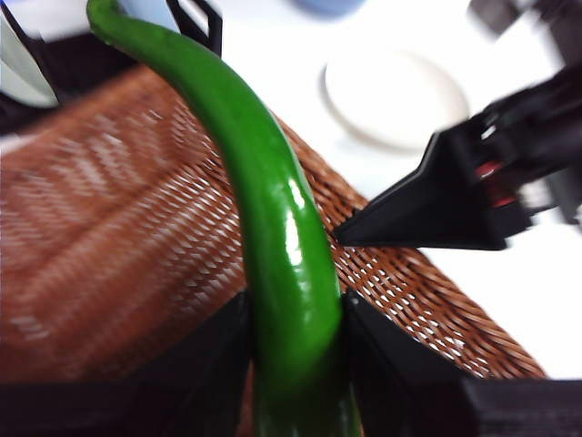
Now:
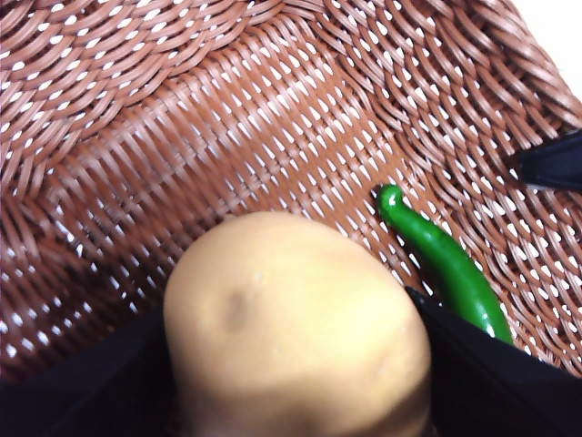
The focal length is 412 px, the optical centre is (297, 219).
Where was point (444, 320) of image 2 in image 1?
on the gripper
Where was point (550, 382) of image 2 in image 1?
on the gripper
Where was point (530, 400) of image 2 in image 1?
on the gripper
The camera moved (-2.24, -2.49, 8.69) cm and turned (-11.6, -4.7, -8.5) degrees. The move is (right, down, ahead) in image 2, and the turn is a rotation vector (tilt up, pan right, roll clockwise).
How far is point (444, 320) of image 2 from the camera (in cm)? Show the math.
In image 1: it moves with the camera, so can't triangulate
Depth by eye ≈ 10.6 cm
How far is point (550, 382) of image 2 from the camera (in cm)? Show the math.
In image 1: it moves with the camera, so can't triangulate
Depth by eye ≈ 7.5 cm
